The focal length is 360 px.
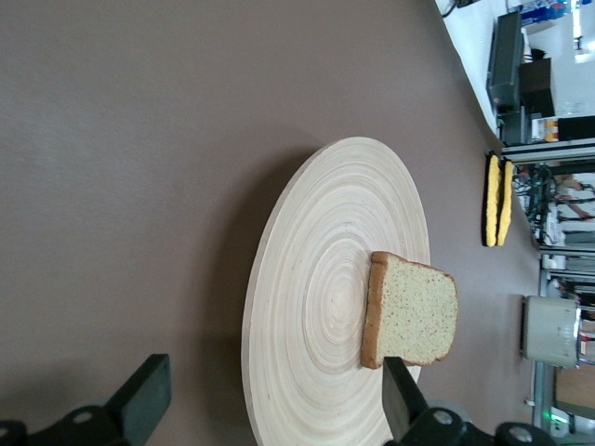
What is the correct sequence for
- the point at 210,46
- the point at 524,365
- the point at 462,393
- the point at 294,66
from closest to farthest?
the point at 210,46 < the point at 294,66 < the point at 462,393 < the point at 524,365

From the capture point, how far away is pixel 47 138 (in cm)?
16.0

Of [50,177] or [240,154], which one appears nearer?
[50,177]

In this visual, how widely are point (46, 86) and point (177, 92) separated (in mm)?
67

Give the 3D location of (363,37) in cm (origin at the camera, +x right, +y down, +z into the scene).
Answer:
(6.7, -20.4, 38.5)

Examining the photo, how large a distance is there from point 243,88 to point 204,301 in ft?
0.48

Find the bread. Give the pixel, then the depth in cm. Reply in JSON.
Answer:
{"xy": [414, 311], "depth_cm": 38.8}

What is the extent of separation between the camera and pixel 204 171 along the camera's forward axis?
0.23 m

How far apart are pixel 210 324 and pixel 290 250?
0.07m

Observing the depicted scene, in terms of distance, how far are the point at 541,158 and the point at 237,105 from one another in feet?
3.17

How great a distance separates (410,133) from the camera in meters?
0.49

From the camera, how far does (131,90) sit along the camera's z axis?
0.619ft

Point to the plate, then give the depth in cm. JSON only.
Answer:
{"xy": [325, 298], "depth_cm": 31.7}

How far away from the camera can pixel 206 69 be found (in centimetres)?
22.6

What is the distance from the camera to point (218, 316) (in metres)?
0.24

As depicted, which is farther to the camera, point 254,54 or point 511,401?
point 511,401

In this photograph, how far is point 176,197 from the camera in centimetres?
21.1

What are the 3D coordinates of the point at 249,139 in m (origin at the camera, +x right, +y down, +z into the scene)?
(-0.036, -0.062, 0.257)

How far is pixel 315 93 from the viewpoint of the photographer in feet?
1.05
